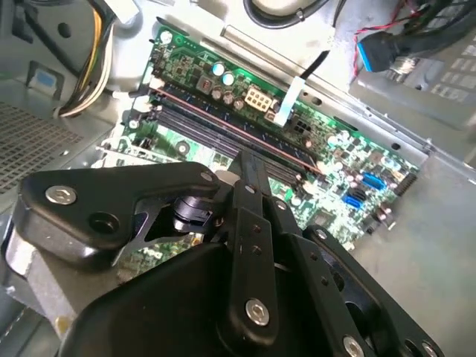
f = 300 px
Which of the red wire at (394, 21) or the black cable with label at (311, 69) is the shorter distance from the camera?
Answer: the red wire
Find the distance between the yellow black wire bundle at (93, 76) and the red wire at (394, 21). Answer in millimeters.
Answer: about 213 mm
